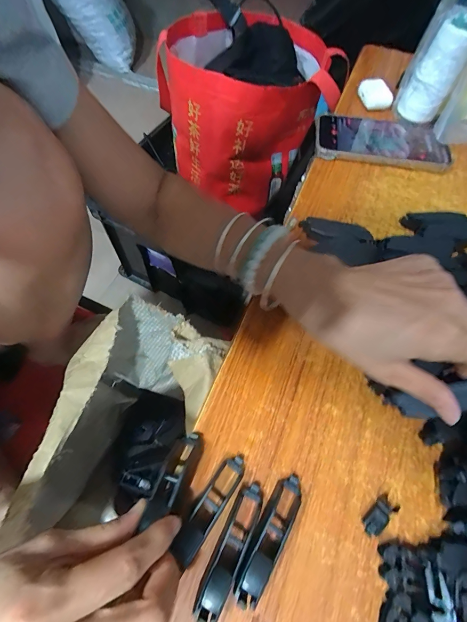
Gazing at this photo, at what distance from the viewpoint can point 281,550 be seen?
203 mm

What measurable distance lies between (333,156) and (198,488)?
15.03 inches

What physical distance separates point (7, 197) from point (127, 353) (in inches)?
10.72

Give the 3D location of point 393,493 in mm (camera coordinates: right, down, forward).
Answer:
(115, 132, 223)

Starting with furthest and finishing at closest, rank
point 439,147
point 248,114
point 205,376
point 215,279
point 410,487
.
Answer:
point 215,279
point 248,114
point 439,147
point 205,376
point 410,487

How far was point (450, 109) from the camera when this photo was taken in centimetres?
40.7

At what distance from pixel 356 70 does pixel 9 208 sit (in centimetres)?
56.9

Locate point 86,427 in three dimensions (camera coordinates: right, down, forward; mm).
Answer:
(-180, 143, 379)

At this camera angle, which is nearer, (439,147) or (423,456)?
(423,456)

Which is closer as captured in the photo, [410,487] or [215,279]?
[410,487]

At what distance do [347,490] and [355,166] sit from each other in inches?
13.89

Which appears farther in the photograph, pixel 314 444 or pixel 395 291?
pixel 314 444

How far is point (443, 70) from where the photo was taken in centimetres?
36.3

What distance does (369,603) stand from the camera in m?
0.193

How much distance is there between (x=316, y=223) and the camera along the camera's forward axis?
31.4 centimetres

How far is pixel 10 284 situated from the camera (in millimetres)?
186

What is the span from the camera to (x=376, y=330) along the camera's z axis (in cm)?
17.3

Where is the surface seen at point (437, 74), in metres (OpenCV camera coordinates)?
(0.242, -0.281, 0.366)

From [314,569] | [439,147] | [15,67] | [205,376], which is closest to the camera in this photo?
[15,67]

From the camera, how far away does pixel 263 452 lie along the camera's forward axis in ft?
0.751

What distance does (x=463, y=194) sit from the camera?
1.184ft

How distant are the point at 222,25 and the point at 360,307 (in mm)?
688

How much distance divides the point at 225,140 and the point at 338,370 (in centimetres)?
46.3
